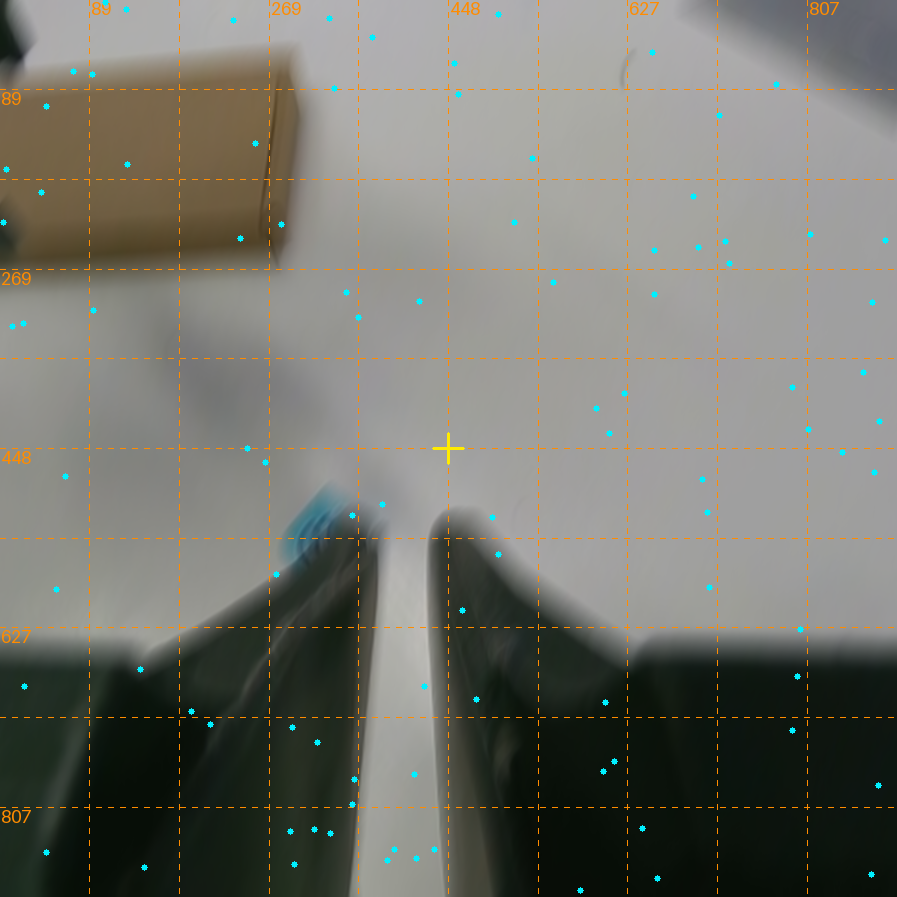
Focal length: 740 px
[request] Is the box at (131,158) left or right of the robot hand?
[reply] left
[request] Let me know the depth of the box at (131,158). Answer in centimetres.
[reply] approximately 42.7cm
